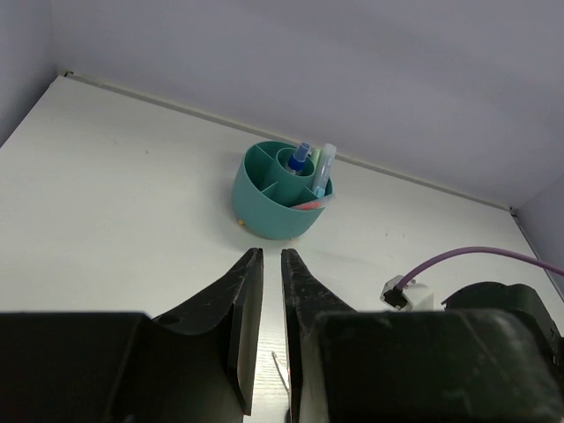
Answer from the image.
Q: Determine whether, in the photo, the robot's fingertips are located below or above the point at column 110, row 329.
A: Above.
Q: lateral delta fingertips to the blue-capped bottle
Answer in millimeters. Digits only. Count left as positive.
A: -25
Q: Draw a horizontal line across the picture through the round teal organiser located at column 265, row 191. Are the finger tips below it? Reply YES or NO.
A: YES.
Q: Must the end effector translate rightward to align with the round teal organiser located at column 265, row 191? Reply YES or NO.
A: NO.
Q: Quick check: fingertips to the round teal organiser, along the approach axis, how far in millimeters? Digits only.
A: 274
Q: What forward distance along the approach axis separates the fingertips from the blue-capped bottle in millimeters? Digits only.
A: 299
